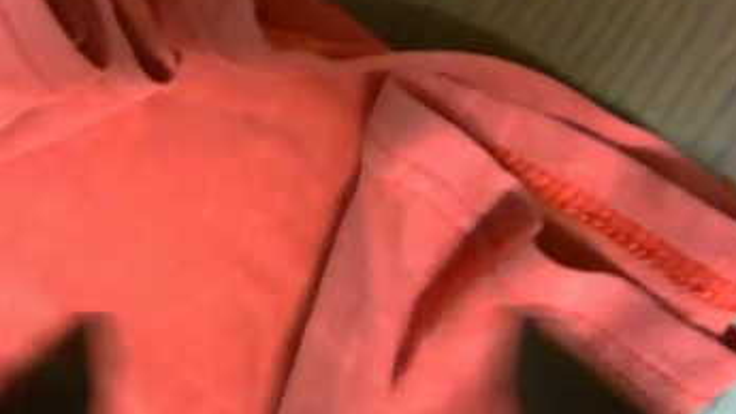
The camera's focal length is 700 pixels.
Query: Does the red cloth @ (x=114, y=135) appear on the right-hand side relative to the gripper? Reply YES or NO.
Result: NO
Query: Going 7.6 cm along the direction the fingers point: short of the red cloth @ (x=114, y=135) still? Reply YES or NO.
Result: YES
